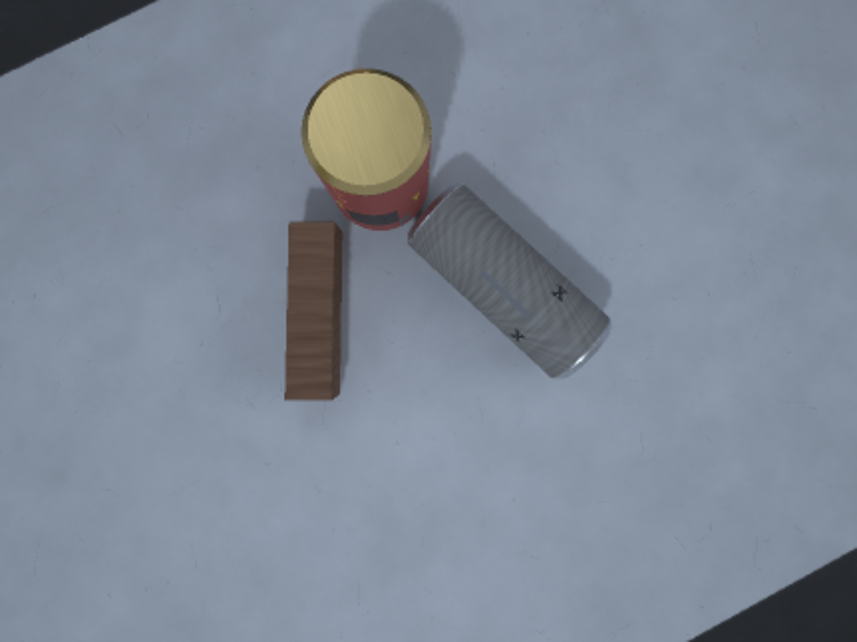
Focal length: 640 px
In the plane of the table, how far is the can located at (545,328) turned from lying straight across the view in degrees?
about 43°
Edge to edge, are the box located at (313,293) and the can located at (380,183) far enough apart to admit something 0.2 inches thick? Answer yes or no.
yes
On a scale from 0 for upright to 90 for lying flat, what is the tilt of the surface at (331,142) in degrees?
about 90°
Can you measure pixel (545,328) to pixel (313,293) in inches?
about 5.6 inches
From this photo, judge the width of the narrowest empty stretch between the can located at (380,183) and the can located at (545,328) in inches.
about 0.3 inches
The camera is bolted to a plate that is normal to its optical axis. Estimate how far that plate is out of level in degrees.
about 1°
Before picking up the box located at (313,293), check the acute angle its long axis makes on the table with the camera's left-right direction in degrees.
about 90°
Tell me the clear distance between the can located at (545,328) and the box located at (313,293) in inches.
about 1.8 inches
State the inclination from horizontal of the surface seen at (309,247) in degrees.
about 0°
